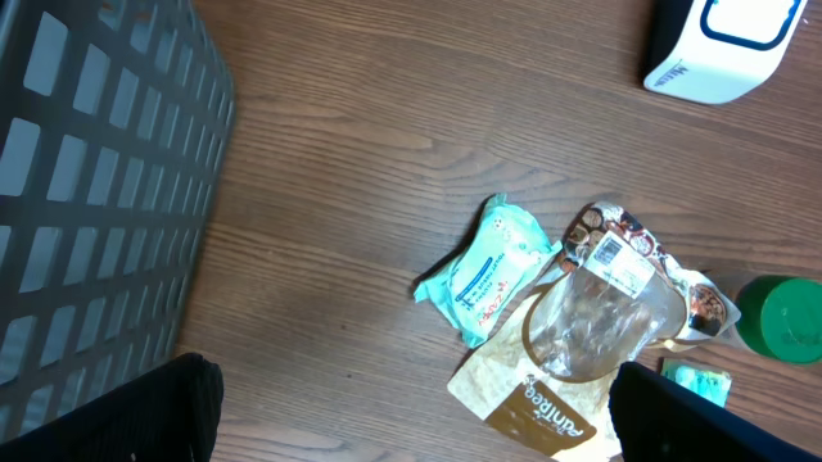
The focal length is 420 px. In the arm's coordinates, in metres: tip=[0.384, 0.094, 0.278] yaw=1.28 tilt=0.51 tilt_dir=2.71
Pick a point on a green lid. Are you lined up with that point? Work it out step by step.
Green lid: at (780, 299)
Going straight down, the gripper lands at: (386, 283)
Gap right in the picture ≈ 0.297 m
Gap up in the picture ≈ -0.005 m
Picture right, in the arm's axes = (cos(yaw), sin(yaw)) = (cos(1.28), sin(1.28)) = (0.287, 0.958)
Picture up, in the arm's axes = (-sin(yaw), cos(yaw)) = (-0.958, 0.287)
Move = gap right × picture right + gap up × picture up = 0.297 × (0.287, 0.958) + (-0.005) × (-0.958, 0.287) = (0.090, 0.283) m
New position = tip + move = (0.384, 0.094) + (0.090, 0.283) = (0.474, 0.377) m
Distance to move = √(0.090² + 0.283²) = 0.297 m
Lined up (within 0.02 m)? 0.297 ≥ 0.02, so no
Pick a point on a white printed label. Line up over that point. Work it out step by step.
White printed label: at (614, 262)
Going straight down, the gripper lands at: (386, 283)
Gap right in the picture ≈ 0.192 m
Gap up in the picture ≈ 0.021 m
Picture right, in the arm's axes = (cos(yaw), sin(yaw)) = (cos(1.28), sin(1.28)) = (0.287, 0.958)
Picture up, in the arm's axes = (-sin(yaw), cos(yaw)) = (-0.958, 0.287)
Move = gap right × picture right + gap up × picture up = 0.192 × (0.287, 0.958) + 0.021 × (-0.958, 0.287) = (0.035, 0.190) m
New position = tip + move = (0.384, 0.094) + (0.035, 0.190) = (0.419, 0.284) m
Distance to move = √(0.035² + 0.190²) = 0.193 m
Lined up before the move (within 0.02 m)? 0.193 ≥ 0.02, so no
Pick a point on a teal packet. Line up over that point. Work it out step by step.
Teal packet: at (475, 284)
Going straight down, the gripper lands at: (386, 283)
Gap right in the picture ≈ 0.074 m
Gap up in the picture ≈ 0.002 m
Picture right, in the arm's axes = (cos(yaw), sin(yaw)) = (cos(1.28), sin(1.28)) = (0.287, 0.958)
Picture up, in the arm's axes = (-sin(yaw), cos(yaw)) = (-0.958, 0.287)
Move = gap right × picture right + gap up × picture up = 0.074 × (0.287, 0.958) + 0.002 × (-0.958, 0.287) = (0.019, 0.071) m
New position = tip + move = (0.384, 0.094) + (0.019, 0.071) = (0.403, 0.165) m
Distance to move = √(0.019² + 0.071²) = 0.073 m
Lined up before the move (within 0.02 m)? 0.073 ≥ 0.02, so no
